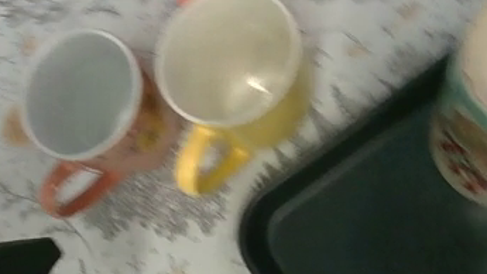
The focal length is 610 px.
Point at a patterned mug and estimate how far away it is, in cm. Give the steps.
Position in the image: (99, 122)
Edge pixels: (35, 144), (148, 78)
Size in the image = sqrt((148 - 35)**2 + (144 - 78)**2) = 131 px
True size ~ 8.1 cm
Depth = focal length * true size / size in the image = 610 * 8.1 / 131 = 37.7 cm
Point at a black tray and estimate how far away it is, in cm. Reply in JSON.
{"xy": [362, 221], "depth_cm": 39.6}
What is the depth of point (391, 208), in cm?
39.0
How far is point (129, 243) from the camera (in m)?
0.454
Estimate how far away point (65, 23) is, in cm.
49.9
